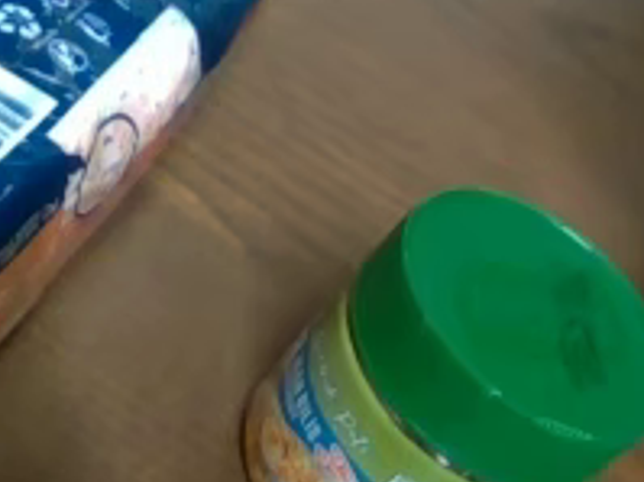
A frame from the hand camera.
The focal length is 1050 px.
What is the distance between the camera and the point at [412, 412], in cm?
23.7 centimetres
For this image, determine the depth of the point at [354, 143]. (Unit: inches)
15.8 inches
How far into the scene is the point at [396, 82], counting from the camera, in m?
0.440 metres
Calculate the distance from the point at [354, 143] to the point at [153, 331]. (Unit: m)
0.133 metres
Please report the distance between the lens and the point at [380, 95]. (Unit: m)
0.430 metres
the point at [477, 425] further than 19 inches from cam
Nope
